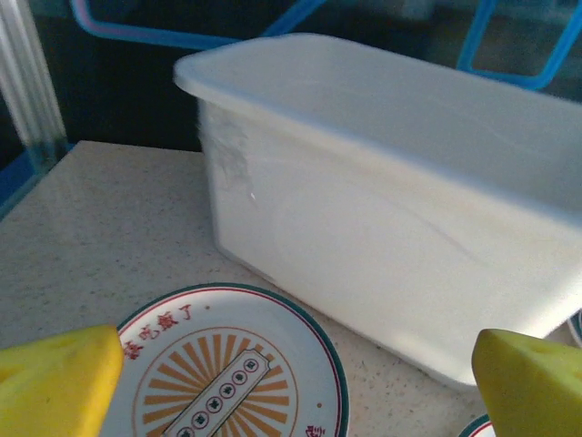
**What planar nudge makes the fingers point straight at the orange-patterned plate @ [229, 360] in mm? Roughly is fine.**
left 50 millimetres and down 146 millimetres

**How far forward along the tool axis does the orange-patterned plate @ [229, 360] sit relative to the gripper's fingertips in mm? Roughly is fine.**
approx. 122 millimetres

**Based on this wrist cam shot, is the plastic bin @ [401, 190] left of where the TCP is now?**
no

